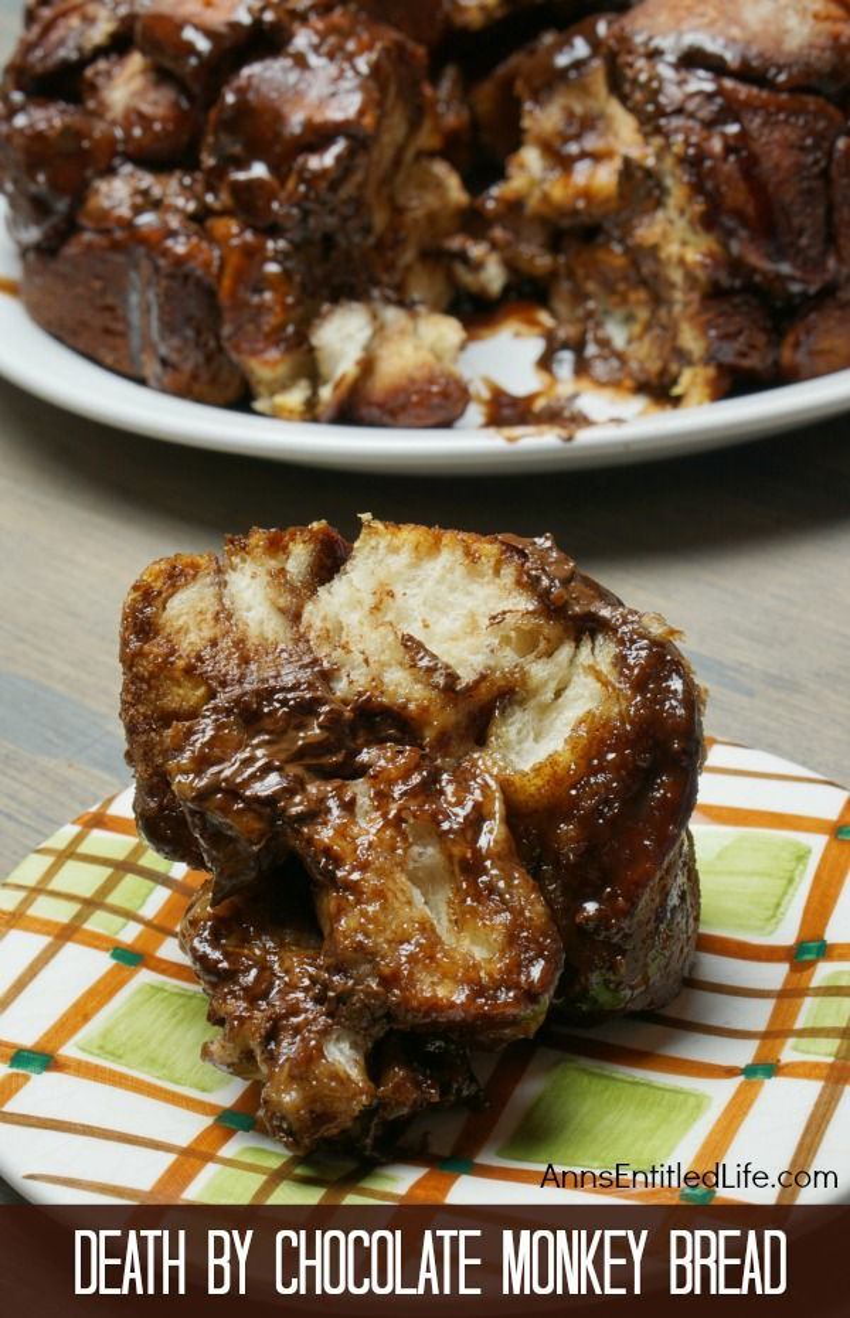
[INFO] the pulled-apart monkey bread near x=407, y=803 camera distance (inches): 17.6
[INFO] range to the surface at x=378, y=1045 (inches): 17.7
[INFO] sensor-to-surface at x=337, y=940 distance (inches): 17.3
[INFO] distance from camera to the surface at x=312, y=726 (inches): 17.9
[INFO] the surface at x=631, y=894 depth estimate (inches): 18.1
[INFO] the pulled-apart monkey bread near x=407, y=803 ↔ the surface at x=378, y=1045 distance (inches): 1.5
